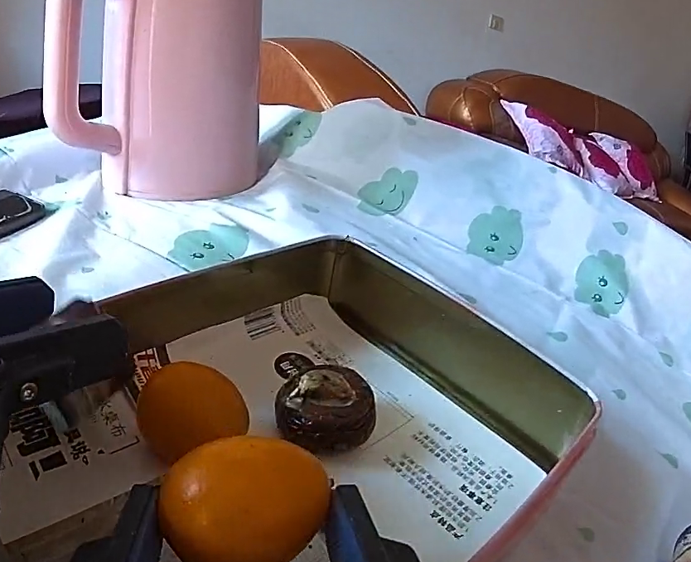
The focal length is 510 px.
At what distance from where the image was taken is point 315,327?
25.1 centimetres

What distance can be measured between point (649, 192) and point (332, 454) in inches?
125.34

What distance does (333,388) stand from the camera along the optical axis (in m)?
0.18

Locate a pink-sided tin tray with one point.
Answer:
[579, 432]

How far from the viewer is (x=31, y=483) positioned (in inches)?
5.52

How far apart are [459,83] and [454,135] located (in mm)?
2405

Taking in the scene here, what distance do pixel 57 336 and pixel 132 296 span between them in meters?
0.07

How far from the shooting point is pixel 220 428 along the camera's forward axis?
0.15m

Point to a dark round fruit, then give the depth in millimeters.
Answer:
(322, 411), 177 millimeters

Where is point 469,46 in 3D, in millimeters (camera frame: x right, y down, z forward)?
(747, -1333, 2626)

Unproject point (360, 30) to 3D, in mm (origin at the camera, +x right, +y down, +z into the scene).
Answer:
(132, -1274, 2372)

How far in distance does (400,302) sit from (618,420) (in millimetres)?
136

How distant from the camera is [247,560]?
9.2 centimetres

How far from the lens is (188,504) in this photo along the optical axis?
95 millimetres

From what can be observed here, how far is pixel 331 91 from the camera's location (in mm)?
1255

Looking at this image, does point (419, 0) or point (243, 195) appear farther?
point (419, 0)

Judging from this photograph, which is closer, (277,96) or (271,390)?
(271,390)

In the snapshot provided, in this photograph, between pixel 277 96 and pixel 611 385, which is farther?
pixel 277 96

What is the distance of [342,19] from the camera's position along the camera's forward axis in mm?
2308
